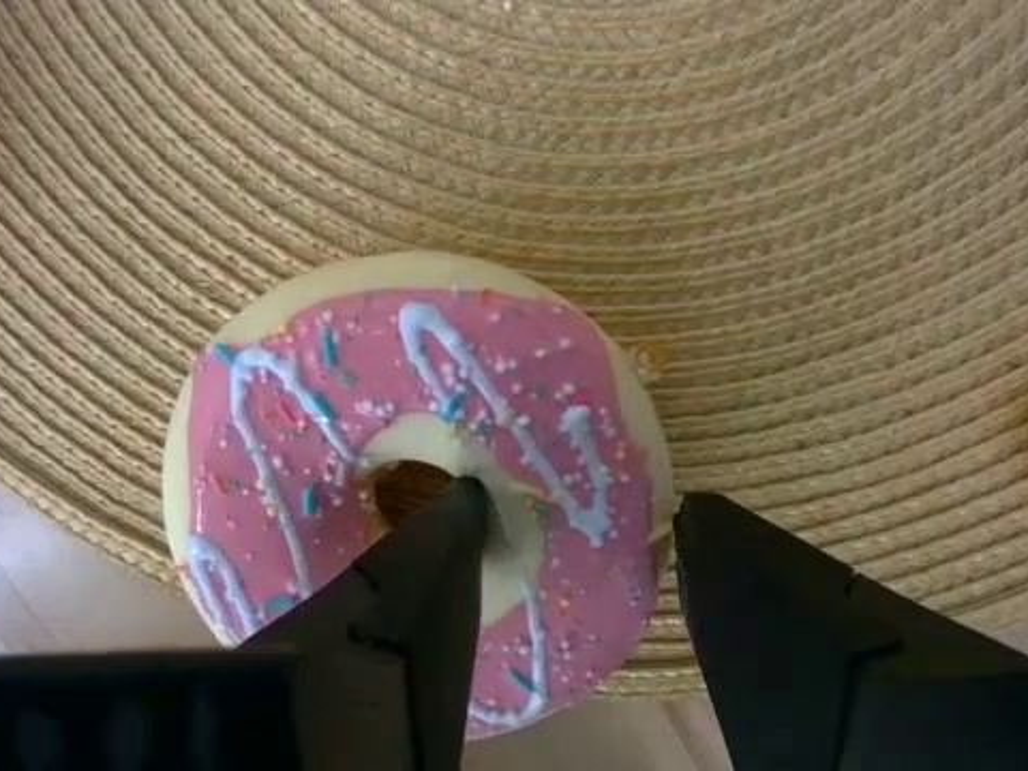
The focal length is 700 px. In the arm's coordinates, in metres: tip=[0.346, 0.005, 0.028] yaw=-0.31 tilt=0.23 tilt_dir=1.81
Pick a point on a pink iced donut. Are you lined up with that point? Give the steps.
Pink iced donut: pixel (412, 461)
Spot straight below the gripper: (588, 513)
Offset right in the picture ≈ -0.027 m
Offset up in the picture ≈ 0.008 m
Picture right, in the arm's axes = (cos(yaw), sin(yaw)) = (cos(-0.31), sin(-0.31)) = (0.952, -0.305)
Picture up, in the arm's axes = (-sin(yaw), cos(yaw)) = (0.305, 0.952)
Move = offset right * picture right + offset up * picture up = -0.027 * (0.952, -0.305) + 0.008 * (0.305, 0.952) = (-0.023, 0.016) m
Goal = tip + move = (0.346, 0.005) + (-0.023, 0.016) = (0.323, 0.021) m
Length of the move = sqrt((-0.023)^2 + 0.016^2) = 0.028 m
Lined up (within 0.02 m)? 0.028 >= 0.02, so no
